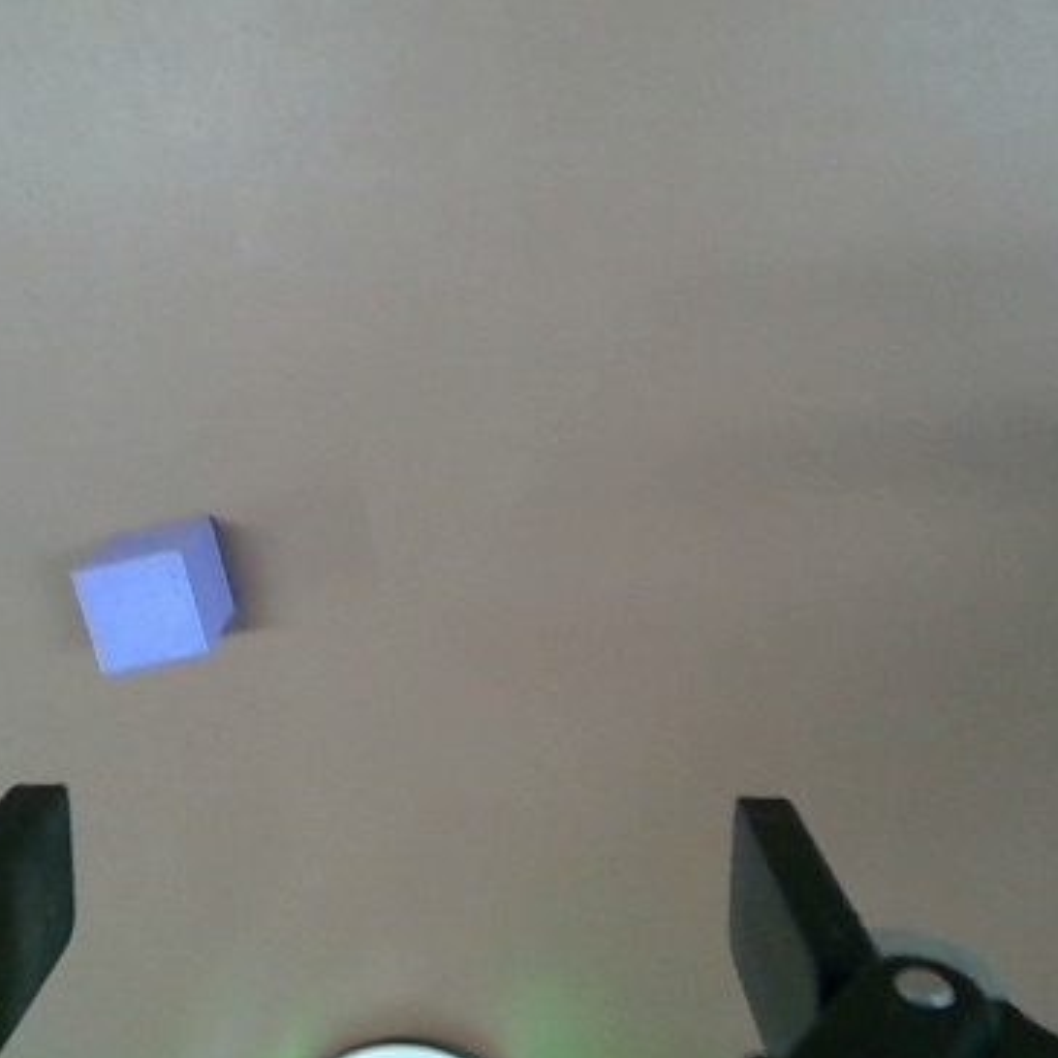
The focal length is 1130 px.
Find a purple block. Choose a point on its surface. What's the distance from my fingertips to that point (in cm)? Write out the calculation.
Where the fingertips would meet: pixel (403, 854), depth ≈ 16.4 cm
Purple block: pixel (152, 588), depth ≈ 58.9 cm
Ahead = object depth - fingertip depth = 58.9 - 16.4 = 42.5 cm
Right of the fingertips ≈ -15.8 cm
Down from the fingertips ≈ 2.2 cm
Total distance = √(ahead² + right² + down²) = √(42.5² + (-15.8)² + 2.2²) = 45.4 cm
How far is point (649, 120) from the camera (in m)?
0.580
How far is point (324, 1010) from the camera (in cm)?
71.4
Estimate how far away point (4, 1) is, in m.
0.579
